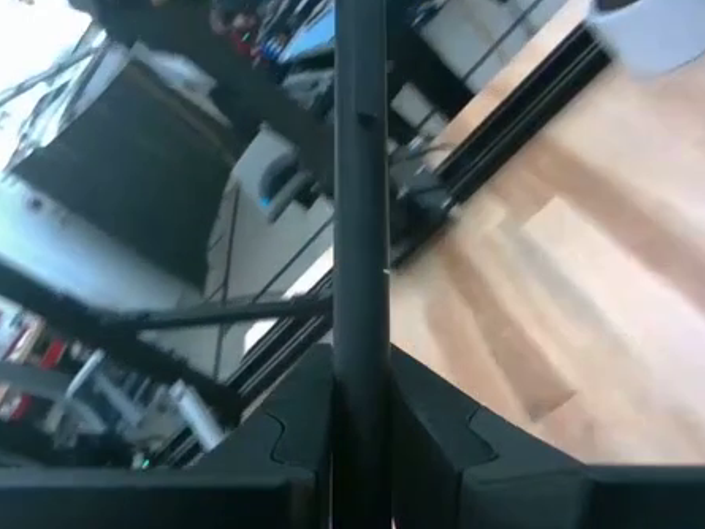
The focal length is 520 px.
Question: Could you tell me how far apart pixel (78, 94) and pixel (171, 154) really are, in inches? Reply in plain English.
Answer: It comes to 34.2 inches.

Question: From the camera, how far is pixel (529, 404), in inches? Reply in plain English.
Answer: Maybe 15.6 inches.

Question: Estimate how far from the lens pixel (499, 320) is. Report lengths in inches. Reply in plain English.
Answer: Maybe 18.4 inches.

Question: Tell me: pixel (374, 469) or pixel (171, 154), which is nearer the camera? Reply in plain English.
Answer: Pixel (374, 469) is the nearer one.

Question: What depth does the camera see pixel (78, 94) at, in inches? Reply in plain English.
Answer: Close to 155.7 inches.

Question: If you measured straight from pixel (529, 404) to pixel (499, 320) with a ruler, what would you get, in inches? Reply in plain English.
Answer: It comes to 3.5 inches.

